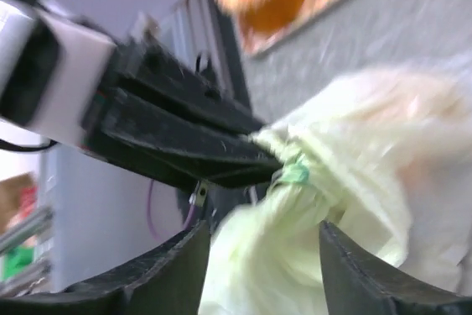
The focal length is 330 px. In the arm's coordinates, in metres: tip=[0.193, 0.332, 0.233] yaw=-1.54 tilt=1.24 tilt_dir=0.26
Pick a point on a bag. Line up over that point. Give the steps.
Bag: at (352, 198)
Where the gripper would land: (312, 241)
Offset right in the image ≈ 0.026 m
Offset up in the image ≈ 0.021 m
Image right, in the arm's axes = (cos(yaw), sin(yaw)) = (cos(-1.54), sin(-1.54)) = (0.031, -1.000)
Image up, in the arm's axes = (-sin(yaw), cos(yaw)) = (1.000, 0.031)
Move = offset right × image right + offset up × image up = 0.026 × (0.031, -1.000) + 0.021 × (1.000, 0.031) = (0.022, -0.025) m
Goal = tip + move = (0.193, 0.332) + (0.022, -0.025) = (0.215, 0.307) m
Length of the move = √(0.022² + (-0.025)²) = 0.033 m
Lined up before the move (within 0.02 m)? 0.033 ≥ 0.02, so no
